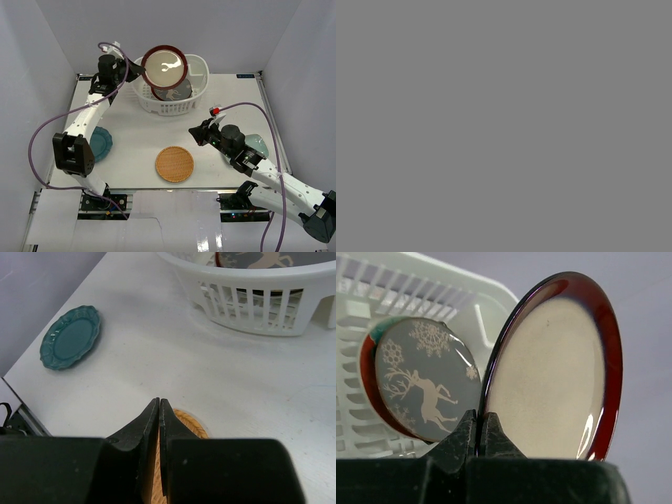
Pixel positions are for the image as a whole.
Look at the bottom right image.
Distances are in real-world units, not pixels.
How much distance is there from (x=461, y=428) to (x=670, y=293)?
0.780 metres

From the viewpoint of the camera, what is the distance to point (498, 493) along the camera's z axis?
0.031 m

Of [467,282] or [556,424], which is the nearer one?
[556,424]

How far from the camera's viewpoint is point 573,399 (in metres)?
0.232

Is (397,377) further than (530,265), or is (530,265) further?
(530,265)

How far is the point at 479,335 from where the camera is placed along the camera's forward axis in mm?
479

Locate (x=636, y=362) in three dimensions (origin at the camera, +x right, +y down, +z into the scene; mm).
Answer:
(383, -45, 736)

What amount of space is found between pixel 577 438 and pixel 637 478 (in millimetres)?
621

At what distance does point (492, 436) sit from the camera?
99mm

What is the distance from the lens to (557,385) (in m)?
0.210

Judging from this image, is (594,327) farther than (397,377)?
No

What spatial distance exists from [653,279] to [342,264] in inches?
28.42

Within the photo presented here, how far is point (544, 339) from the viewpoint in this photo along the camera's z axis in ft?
0.615

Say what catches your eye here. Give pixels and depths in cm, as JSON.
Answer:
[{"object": "deer plate", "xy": [421, 381], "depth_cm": 38.5}, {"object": "maroon-rimmed cream plate", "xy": [554, 374], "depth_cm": 20.4}]

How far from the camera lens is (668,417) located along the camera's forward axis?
682mm

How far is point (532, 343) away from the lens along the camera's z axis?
0.178 m

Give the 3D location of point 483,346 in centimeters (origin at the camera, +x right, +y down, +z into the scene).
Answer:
(-4.1, -6.0, 47.8)

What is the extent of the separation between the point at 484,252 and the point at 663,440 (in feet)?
2.167
